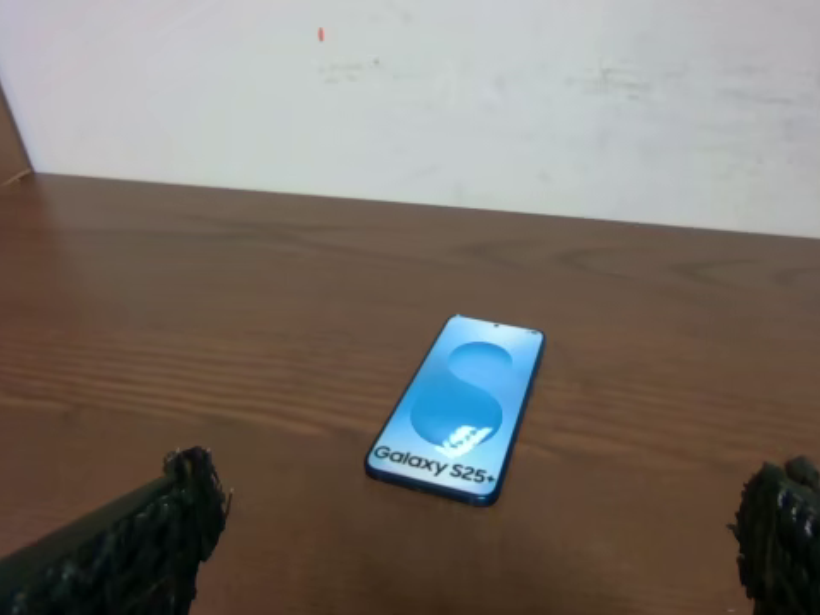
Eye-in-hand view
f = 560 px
Operator: The phone located at <443, 446> is how far from the camera?
(A) 12.2in
(B) 18.1in
(C) 40.0in
(D) 26.9in
Robot: (A) 12.2in
Operator: teleop check: sideways distance from claw to the phone located at <443, 446>?
Robot: Left: 0.8in
